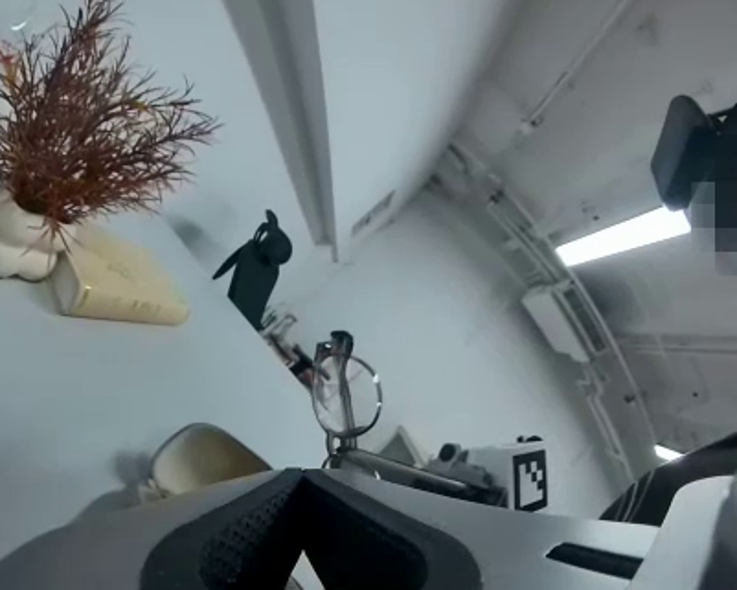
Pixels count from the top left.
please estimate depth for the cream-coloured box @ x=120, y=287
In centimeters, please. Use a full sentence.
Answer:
Along the camera's viewing axis, the cream-coloured box @ x=120, y=287 is 25.0 cm out.
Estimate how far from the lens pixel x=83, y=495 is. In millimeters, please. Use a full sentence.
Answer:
Measured from the camera, pixel x=83, y=495 is 95 mm away.
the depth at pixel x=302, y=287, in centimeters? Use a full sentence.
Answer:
From the lens, pixel x=302, y=287 is about 290.1 cm away.
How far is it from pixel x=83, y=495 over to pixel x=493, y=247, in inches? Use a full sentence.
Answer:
Pixel x=83, y=495 and pixel x=493, y=247 sit about 146.8 in from each other.
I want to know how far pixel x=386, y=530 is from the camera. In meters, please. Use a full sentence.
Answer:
Looking through the camera, pixel x=386, y=530 is about 0.061 m away.
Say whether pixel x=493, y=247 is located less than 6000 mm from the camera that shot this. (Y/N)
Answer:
Y.
